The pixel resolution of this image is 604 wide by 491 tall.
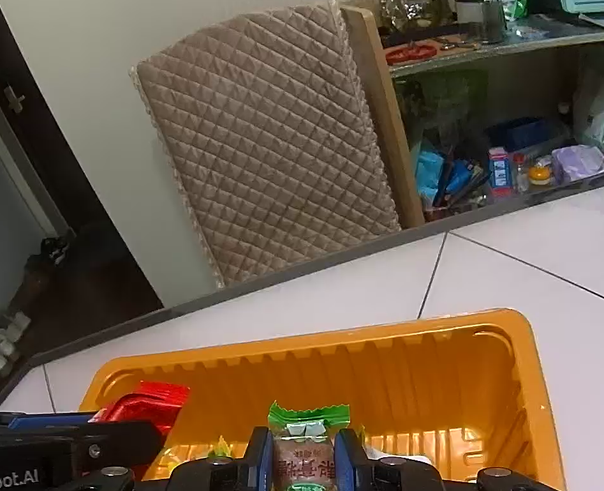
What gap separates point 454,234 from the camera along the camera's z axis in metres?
0.416

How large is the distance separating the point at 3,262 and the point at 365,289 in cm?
263.0

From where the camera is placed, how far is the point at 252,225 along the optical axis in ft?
3.415

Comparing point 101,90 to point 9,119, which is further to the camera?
point 9,119

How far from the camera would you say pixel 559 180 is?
906 millimetres

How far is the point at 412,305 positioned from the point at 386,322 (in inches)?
0.98

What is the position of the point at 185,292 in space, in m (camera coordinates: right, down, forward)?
(-0.363, 0.141, 1.450)

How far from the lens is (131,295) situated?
208.9cm

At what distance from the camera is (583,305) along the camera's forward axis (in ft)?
0.980

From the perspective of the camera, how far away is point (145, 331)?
443 mm

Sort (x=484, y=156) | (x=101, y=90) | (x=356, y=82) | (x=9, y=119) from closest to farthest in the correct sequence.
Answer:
(x=356, y=82) → (x=484, y=156) → (x=101, y=90) → (x=9, y=119)

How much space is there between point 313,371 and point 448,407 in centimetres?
8.0

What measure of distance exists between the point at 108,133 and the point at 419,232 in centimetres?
99.7

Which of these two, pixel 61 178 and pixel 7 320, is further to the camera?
pixel 61 178

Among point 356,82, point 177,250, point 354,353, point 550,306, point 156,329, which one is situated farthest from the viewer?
point 177,250

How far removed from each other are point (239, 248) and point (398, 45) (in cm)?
55.2

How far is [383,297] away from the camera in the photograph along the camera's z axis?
37.6 centimetres

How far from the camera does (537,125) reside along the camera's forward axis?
1031 mm

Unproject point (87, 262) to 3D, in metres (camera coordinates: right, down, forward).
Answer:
(-1.239, 0.066, 2.565)

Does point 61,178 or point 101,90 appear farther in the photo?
point 61,178

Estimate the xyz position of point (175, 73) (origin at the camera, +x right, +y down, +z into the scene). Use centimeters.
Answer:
(-25.1, -35.2, 89.6)

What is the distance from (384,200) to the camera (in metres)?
1.017

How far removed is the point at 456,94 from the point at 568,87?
0.320 m
